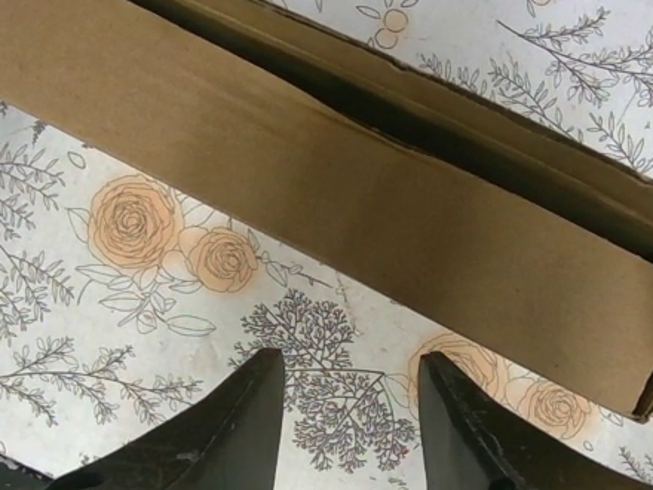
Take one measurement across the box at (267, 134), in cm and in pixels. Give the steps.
Physical span ≈ 4.0 cm
Edges: (228, 213), (320, 28)
Span in pixels = √((320 - 228)² + (213 - 28)²) = 207 px
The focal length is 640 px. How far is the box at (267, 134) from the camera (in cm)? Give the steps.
Distance from the camera = focal length · physical span / span in pixels = 640 · 4.0 / 207 = 12.4 cm
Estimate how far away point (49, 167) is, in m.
0.267
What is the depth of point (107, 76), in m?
0.130
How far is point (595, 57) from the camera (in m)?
0.253
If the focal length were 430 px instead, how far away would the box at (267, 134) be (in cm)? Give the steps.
Distance from the camera = focal length · physical span / span in pixels = 430 · 4.0 / 207 = 8.3 cm
